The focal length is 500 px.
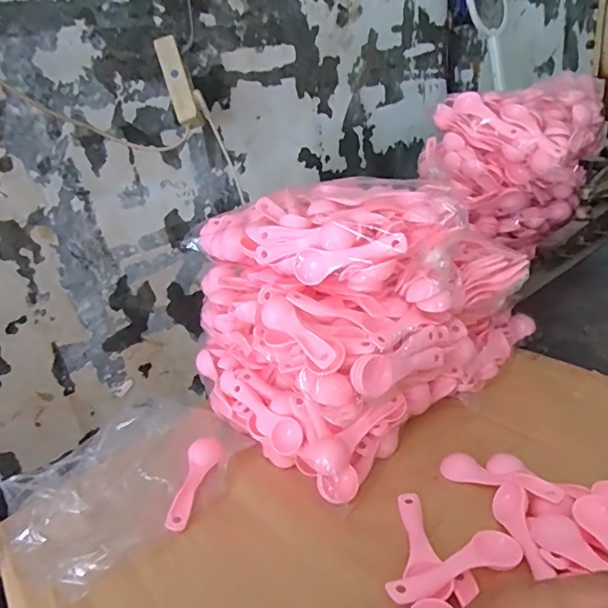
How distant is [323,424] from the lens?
499 mm

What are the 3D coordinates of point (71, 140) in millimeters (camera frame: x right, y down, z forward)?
(-444, -313, 962)

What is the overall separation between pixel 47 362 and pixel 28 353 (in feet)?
0.130

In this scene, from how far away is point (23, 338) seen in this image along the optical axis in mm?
984

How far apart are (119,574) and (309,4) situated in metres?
1.227

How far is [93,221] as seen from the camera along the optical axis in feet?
3.295

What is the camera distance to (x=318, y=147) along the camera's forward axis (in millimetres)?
1300

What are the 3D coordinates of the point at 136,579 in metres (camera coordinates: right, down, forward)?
(-0.146, 0.241, 0.441)

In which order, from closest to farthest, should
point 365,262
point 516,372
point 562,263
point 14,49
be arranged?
1. point 365,262
2. point 516,372
3. point 562,263
4. point 14,49

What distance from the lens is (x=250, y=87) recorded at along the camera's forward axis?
3.764 ft

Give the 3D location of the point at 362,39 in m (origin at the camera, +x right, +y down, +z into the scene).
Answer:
(0.153, -0.688, 1.311)

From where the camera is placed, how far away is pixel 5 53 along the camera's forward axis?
902 mm

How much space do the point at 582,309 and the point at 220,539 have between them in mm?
597

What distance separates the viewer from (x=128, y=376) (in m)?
1.124

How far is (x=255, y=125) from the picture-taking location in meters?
1.167

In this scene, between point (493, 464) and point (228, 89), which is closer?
point (493, 464)

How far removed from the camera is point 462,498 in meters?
0.463

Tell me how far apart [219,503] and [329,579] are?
0.450 feet

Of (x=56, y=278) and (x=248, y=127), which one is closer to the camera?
(x=56, y=278)

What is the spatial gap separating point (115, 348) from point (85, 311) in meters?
0.106

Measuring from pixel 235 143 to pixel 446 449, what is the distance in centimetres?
85.3

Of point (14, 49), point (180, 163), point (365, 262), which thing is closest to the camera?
point (365, 262)

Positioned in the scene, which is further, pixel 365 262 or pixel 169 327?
pixel 169 327
